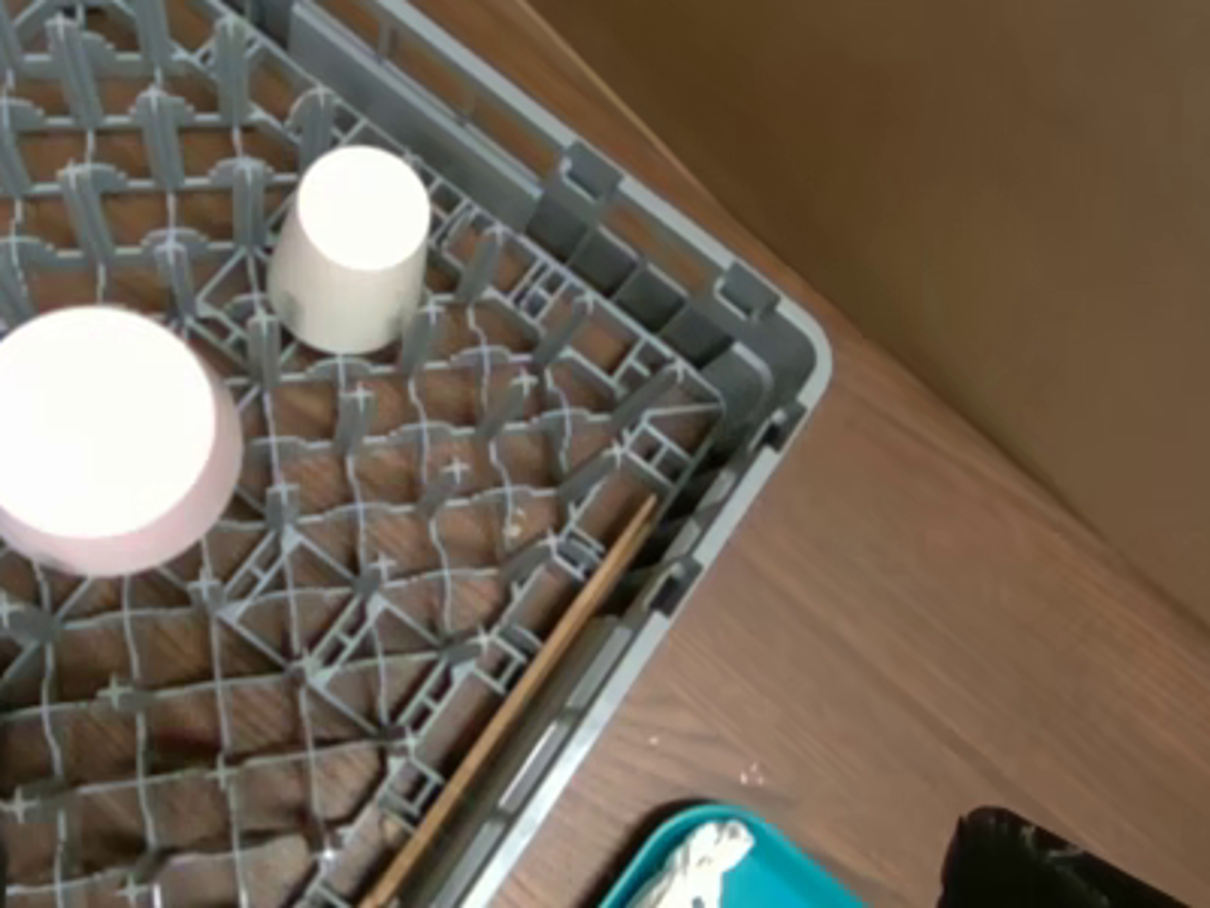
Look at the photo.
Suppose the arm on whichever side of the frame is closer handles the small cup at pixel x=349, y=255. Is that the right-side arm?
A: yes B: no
B: no
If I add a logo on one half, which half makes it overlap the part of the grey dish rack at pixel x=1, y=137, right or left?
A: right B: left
B: left
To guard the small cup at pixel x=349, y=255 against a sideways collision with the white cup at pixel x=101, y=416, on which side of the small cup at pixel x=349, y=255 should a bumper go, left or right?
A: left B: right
A: left
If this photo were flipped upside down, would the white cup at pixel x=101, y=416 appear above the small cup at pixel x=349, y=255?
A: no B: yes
B: yes
